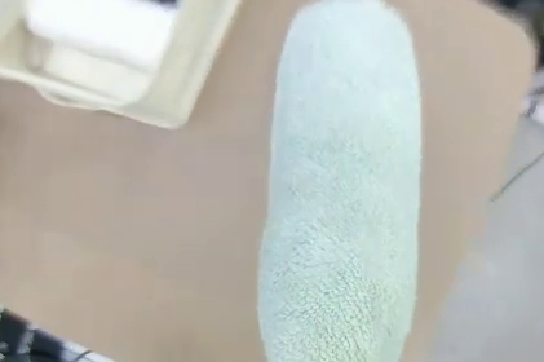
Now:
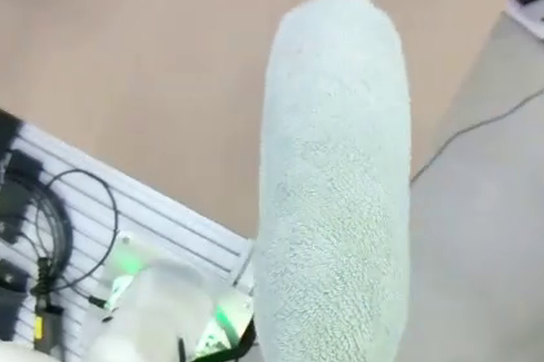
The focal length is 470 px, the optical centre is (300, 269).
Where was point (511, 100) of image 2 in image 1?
[500, 179]
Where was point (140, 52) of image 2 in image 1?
[151, 270]
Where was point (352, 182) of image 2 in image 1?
moved
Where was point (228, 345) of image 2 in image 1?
out of view
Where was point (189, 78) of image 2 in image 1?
[203, 294]
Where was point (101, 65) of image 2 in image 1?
[115, 282]
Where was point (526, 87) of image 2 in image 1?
[514, 163]
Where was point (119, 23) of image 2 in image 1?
[125, 240]
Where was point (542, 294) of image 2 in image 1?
out of view
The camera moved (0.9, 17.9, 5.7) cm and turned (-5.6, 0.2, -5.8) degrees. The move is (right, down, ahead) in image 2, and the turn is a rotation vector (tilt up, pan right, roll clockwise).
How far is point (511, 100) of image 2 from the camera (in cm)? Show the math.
In image 1: (500, 179)
Lens distortion: too large to triangulate
Depth ~ 134.2 cm
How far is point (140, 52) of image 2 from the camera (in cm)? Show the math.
In image 1: (151, 270)
Lens distortion: too large to triangulate
Depth ~ 47.7 cm
